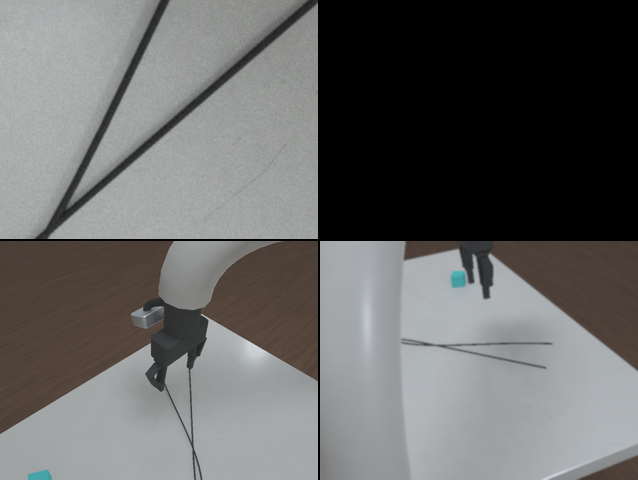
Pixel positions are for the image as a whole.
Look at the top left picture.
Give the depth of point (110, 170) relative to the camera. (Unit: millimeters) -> ~256 mm
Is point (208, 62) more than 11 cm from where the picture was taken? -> yes
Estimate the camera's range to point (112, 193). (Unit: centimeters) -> ~26.1 cm
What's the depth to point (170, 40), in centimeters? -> ~23.5 cm
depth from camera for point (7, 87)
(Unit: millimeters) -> ~235 mm
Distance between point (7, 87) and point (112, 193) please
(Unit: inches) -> ~2.6 in
